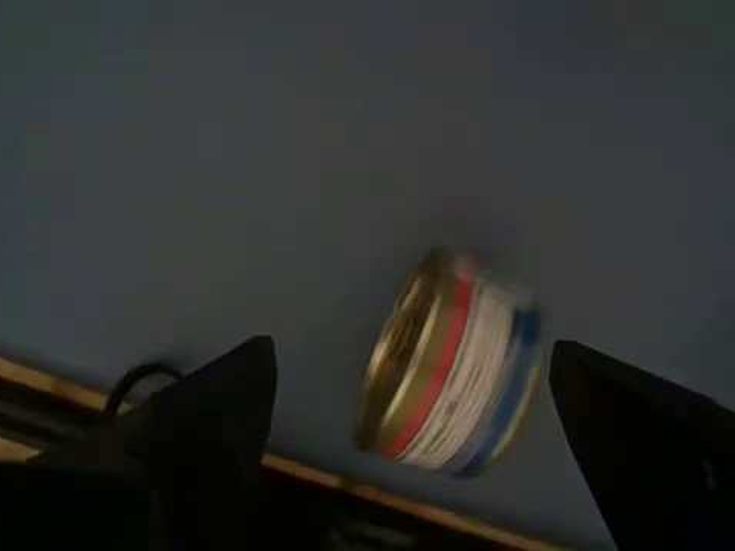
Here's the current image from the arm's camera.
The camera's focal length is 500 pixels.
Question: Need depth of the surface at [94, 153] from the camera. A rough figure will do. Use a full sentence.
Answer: The z-distance from the camera to the surface at [94, 153] is 0.24 m.

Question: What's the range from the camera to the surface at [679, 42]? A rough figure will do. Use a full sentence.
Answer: The surface at [679, 42] appears at a camera distance of 0.23 m.

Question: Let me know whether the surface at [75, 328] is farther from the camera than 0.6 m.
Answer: No

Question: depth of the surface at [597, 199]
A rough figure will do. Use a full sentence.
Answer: Looking through the camera, the surface at [597, 199] is about 0.23 m away.

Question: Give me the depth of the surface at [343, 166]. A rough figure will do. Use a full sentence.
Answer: In camera coordinates, the surface at [343, 166] has a depth of 0.24 m.

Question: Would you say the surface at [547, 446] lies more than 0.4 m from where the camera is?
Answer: No

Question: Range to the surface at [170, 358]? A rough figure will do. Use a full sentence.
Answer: The camera sees the surface at [170, 358] at a depth of 0.25 m.

